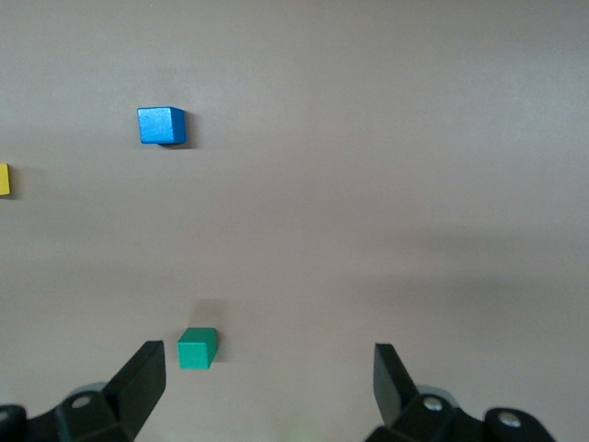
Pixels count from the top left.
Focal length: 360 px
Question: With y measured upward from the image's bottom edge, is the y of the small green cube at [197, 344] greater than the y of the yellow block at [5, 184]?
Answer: no

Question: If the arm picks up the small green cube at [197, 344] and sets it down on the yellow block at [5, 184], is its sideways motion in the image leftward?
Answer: yes

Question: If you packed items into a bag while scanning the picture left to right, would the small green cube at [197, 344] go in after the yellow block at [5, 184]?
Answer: yes

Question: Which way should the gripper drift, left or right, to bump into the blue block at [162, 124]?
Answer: left

